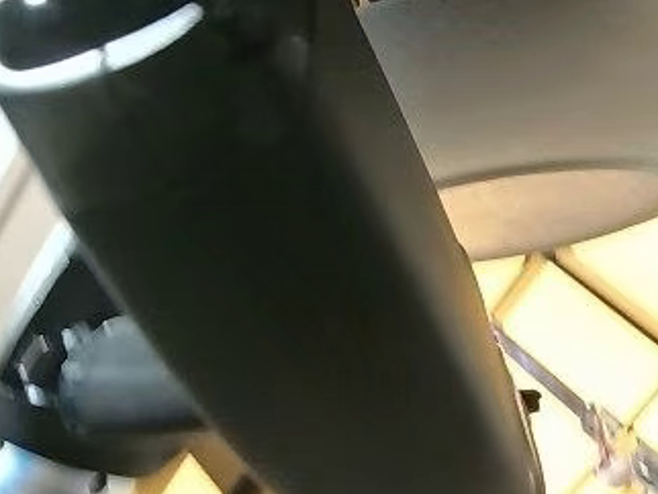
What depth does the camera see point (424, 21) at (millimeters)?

100 mm

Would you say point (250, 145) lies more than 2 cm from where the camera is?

Yep

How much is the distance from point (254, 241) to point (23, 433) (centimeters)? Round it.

25 cm

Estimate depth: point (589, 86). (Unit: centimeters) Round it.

10 cm

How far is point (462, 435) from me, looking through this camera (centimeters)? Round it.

7 cm

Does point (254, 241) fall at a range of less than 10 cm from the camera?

Yep

